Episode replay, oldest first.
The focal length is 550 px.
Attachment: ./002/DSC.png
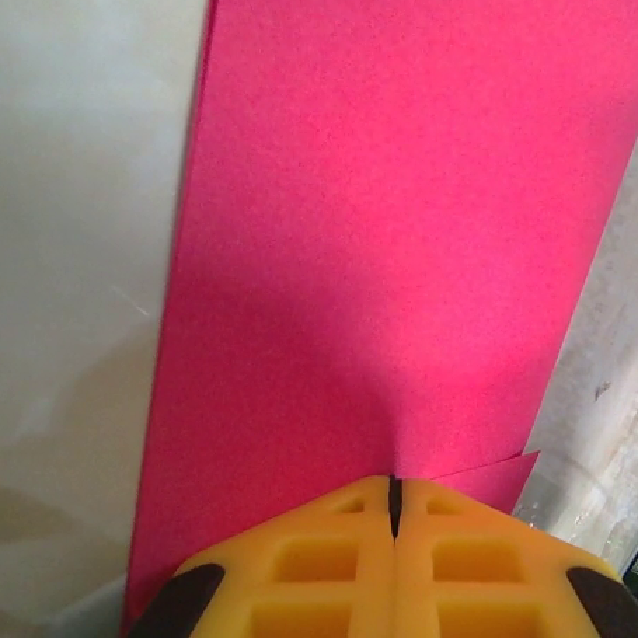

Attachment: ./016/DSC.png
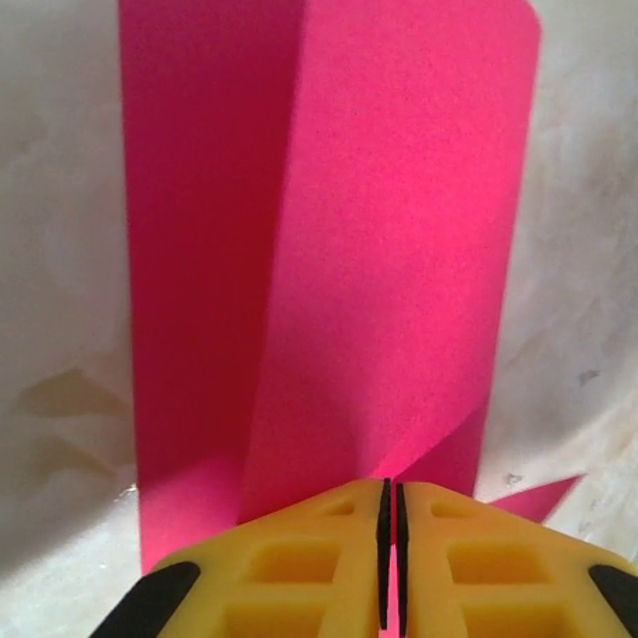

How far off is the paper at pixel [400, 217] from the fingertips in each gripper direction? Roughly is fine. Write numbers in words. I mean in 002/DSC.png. Right by zero centimetres, up by five centimetres and forward by zero centimetres.
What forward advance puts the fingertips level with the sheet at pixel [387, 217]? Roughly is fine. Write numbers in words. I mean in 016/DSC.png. Five centimetres.
